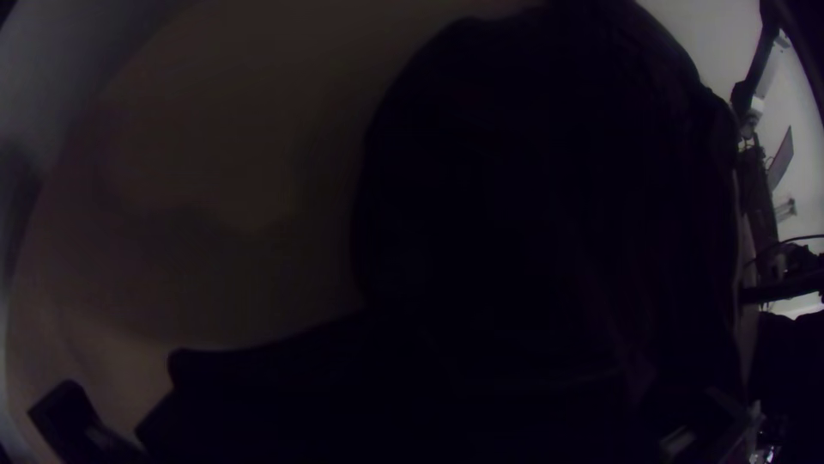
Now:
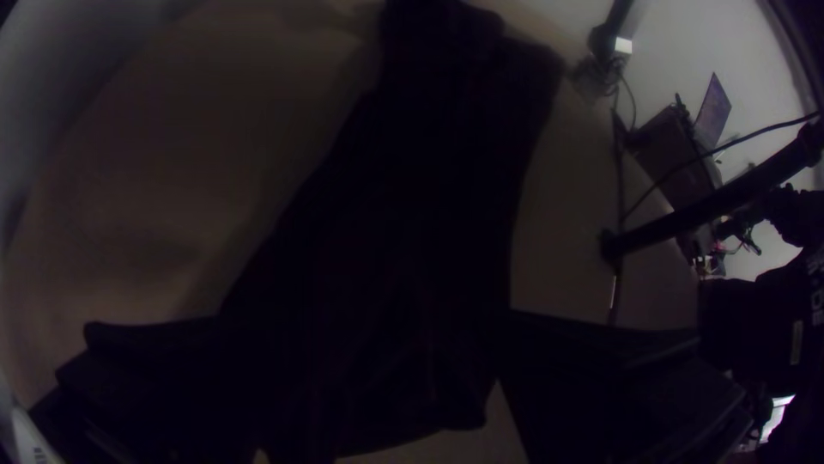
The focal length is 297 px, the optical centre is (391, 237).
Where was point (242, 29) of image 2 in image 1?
out of view
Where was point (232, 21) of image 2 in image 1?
out of view
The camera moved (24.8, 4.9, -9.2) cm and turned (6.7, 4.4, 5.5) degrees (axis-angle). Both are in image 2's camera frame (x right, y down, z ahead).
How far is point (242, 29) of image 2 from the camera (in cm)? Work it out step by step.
Same point in image 1: out of view, so can't triangulate
Depth: about 30.3 cm
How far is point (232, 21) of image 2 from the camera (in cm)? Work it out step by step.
Same point in image 1: out of view, so can't triangulate
Depth: about 30.6 cm
